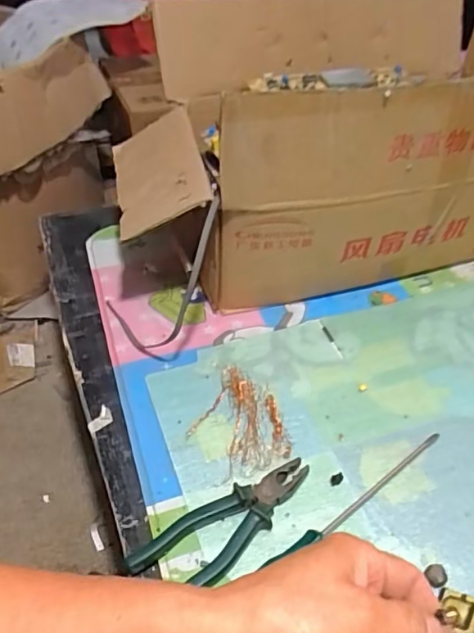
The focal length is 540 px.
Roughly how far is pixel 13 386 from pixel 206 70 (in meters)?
0.651

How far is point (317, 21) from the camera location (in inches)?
35.05

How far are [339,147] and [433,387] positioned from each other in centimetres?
30.7

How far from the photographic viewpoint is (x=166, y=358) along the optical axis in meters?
0.696

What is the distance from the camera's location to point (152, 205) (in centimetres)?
69.3

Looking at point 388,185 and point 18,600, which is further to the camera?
point 388,185

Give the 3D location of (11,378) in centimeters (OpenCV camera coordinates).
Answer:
(-41.7, 12.0, 104.2)

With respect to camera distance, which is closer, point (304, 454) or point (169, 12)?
point (304, 454)

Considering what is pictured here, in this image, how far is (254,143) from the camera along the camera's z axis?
58.7 cm

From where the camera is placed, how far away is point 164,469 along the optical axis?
1.878 ft

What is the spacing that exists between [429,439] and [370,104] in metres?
0.371

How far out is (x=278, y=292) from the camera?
2.494 ft

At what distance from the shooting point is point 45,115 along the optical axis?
99.0cm

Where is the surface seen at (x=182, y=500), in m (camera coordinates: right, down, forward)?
(-0.056, 0.190, 0.547)

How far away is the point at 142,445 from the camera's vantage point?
59.5 cm

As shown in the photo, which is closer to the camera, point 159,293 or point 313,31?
point 159,293

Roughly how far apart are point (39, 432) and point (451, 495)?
0.716 meters

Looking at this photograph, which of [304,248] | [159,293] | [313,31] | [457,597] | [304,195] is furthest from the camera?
[313,31]

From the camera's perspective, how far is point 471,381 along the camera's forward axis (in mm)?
656

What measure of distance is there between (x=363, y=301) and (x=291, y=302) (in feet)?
0.351

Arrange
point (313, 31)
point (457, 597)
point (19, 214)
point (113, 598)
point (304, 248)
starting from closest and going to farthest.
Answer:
point (113, 598)
point (457, 597)
point (304, 248)
point (313, 31)
point (19, 214)

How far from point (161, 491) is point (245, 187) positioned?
0.344 meters

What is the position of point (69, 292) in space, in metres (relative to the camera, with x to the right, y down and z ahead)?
(-0.240, -0.032, 0.814)
